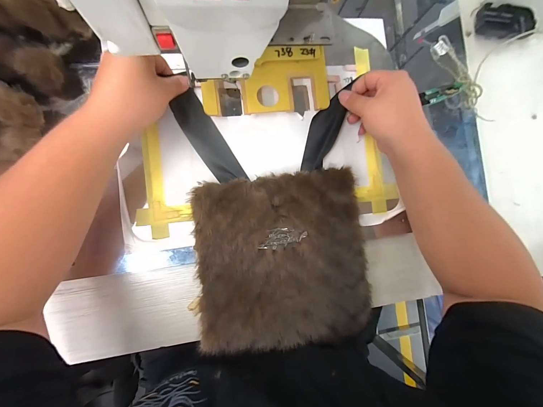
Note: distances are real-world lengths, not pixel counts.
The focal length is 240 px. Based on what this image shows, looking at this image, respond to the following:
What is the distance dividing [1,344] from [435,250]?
0.47 meters

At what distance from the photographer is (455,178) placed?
29.4 cm

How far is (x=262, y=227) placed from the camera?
1.115 ft

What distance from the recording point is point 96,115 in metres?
0.24

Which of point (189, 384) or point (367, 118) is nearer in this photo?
point (189, 384)

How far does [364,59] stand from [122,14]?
35.0cm

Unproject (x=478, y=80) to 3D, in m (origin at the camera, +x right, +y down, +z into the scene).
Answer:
(0.363, -0.215, 0.424)

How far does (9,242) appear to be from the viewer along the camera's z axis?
22.0 centimetres

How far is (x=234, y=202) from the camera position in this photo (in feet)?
1.07

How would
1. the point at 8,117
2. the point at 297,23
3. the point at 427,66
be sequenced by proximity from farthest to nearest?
the point at 427,66 → the point at 297,23 → the point at 8,117

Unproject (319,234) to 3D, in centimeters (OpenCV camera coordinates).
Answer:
(7.1, 4.6, 35.2)

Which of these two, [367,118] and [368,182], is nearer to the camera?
[367,118]

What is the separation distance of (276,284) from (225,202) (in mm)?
135

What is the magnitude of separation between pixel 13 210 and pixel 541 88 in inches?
32.70

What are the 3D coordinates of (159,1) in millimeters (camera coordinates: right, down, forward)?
(-78, -140, 167)

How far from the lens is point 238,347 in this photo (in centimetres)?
30.0

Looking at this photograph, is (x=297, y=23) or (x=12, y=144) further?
(x=297, y=23)

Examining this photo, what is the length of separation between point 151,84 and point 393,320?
1.48 meters

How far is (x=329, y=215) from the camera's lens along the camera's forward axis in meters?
0.35

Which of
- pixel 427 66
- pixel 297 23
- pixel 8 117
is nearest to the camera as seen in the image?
pixel 8 117

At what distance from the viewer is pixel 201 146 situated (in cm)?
33.6

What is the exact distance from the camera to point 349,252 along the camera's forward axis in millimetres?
356

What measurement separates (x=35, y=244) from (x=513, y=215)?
722 millimetres
